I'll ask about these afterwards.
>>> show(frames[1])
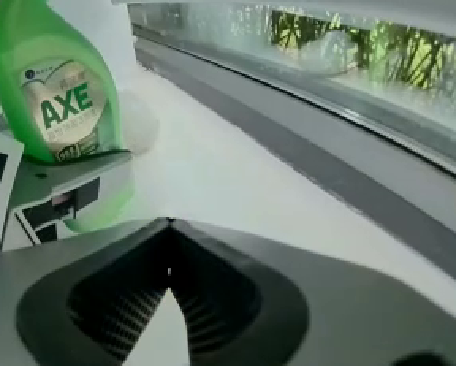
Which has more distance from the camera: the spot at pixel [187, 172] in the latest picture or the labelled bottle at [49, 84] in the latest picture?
The spot at pixel [187, 172] in the latest picture.
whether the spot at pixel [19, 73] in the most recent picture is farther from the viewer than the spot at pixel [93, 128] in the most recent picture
Nope.
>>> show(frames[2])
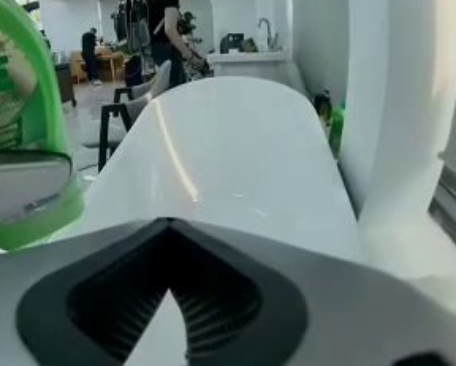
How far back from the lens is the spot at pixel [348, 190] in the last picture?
63.3 centimeters.
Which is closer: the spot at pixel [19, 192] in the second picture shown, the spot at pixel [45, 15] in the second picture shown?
The spot at pixel [19, 192] in the second picture shown.
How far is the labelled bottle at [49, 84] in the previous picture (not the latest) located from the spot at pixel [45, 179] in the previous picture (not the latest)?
6.5 centimeters.
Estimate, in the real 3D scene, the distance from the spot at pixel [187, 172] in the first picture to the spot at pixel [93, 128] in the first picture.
15.0 centimeters.
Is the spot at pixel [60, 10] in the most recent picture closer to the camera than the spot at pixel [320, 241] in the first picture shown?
Nope.
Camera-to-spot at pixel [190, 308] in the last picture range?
10.6 centimeters.
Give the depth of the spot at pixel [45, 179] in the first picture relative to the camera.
12.3 centimeters.
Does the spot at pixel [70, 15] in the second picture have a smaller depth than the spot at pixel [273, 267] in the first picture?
Nope.
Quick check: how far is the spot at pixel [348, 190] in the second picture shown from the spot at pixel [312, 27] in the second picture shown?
112.3 centimeters.
